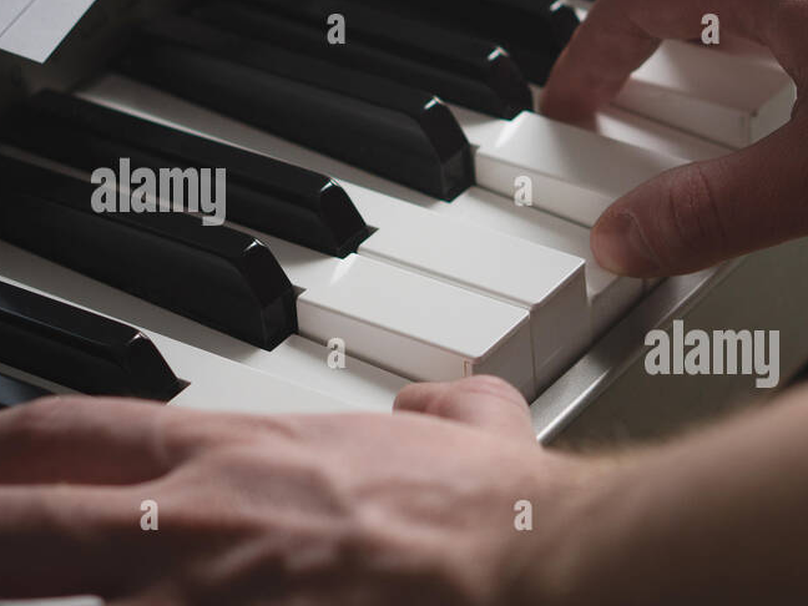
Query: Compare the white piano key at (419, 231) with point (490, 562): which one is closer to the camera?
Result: point (490, 562)
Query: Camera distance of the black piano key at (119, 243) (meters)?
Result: 0.562 m
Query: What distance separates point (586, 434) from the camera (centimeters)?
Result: 56.0 cm
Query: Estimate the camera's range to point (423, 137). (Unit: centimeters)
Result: 58.8 cm
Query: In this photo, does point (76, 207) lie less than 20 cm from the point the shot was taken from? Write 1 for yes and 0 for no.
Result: 0
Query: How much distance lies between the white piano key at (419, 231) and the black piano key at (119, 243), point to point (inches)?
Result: 2.7 in
